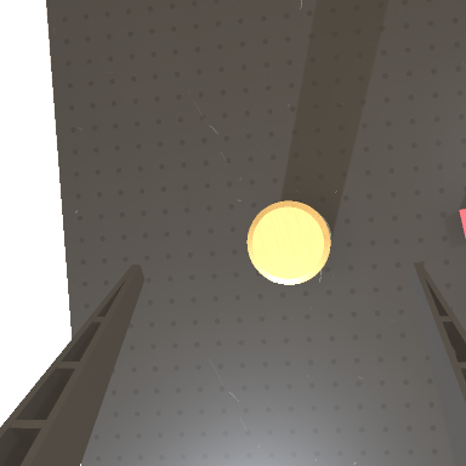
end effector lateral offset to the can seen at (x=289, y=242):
Right 2 millimetres
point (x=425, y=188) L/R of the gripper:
Right
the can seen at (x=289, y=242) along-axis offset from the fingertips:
99 millimetres
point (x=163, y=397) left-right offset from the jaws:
Left 122 millimetres
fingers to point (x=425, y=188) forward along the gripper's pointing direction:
226 millimetres
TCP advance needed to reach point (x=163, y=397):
120 millimetres
